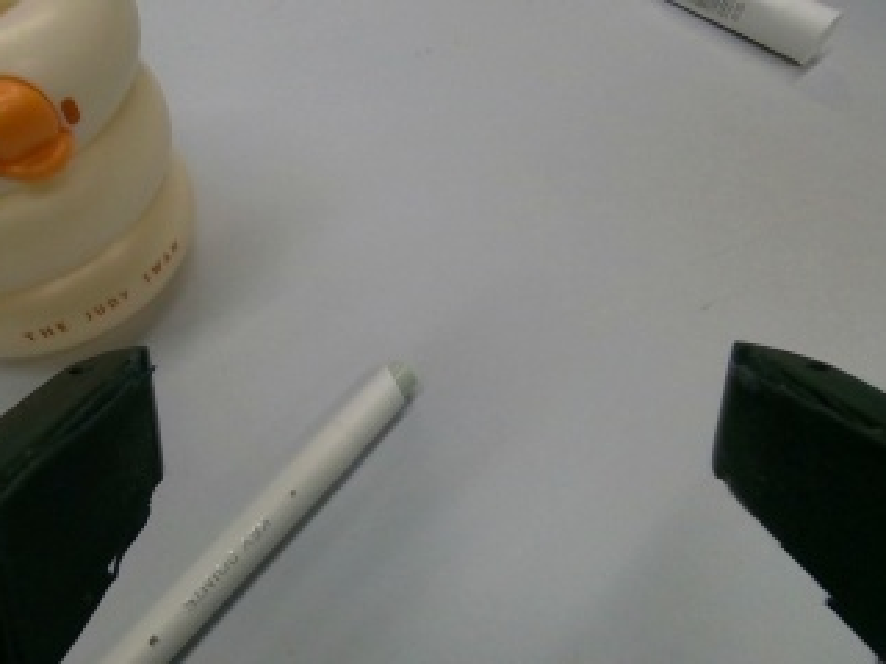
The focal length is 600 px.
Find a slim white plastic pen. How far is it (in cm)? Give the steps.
Position in the image: (272, 510)
Edge pixels: (249, 508), (281, 538)
Span in pixels = √((281 - 249)² + (538 - 508)²) = 44 px
Physical span ≈ 1.2 cm
Distance from the camera = focal length × physical span / span in pixels = 600 × 1.2 / 44 = 16.4 cm
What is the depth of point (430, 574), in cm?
16.3
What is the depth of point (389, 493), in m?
0.174
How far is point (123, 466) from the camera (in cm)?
7.9
